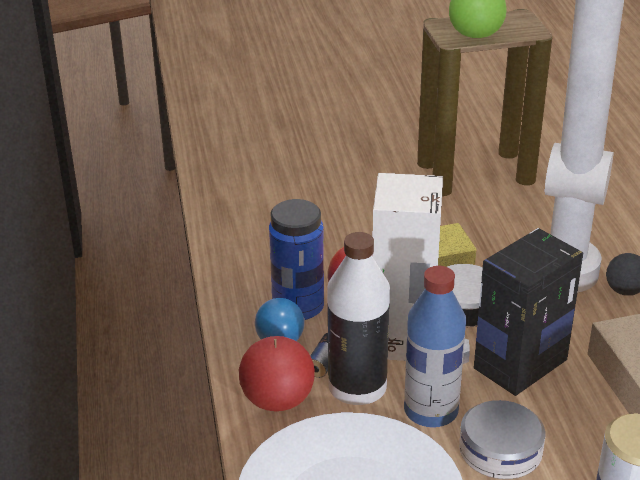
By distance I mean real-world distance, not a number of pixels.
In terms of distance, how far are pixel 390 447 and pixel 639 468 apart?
26.7 cm

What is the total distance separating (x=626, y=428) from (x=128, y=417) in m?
1.342

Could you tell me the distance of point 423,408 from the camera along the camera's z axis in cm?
120.6

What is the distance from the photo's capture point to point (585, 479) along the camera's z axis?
1.157 m

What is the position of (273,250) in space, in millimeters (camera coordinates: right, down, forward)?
(-53, 12, 1314)

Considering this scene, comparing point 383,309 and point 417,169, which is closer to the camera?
point 383,309

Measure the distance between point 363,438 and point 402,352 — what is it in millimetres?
140

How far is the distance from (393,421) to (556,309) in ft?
0.694

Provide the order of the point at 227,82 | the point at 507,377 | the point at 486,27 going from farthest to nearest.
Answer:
1. the point at 227,82
2. the point at 486,27
3. the point at 507,377

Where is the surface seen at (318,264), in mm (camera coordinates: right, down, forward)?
(-2, 28, 1324)

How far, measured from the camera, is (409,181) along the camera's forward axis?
4.040 ft

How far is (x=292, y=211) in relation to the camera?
1.304 m

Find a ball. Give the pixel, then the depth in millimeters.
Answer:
[279,319], 1289 millimeters

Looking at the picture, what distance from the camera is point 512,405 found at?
3.917 ft

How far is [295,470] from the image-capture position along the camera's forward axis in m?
1.163

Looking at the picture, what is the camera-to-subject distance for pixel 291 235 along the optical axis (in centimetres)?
128.8

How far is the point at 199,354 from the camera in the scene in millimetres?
2356

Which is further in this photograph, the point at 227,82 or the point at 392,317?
the point at 227,82

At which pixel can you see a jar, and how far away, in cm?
(297,255), 130.1 cm
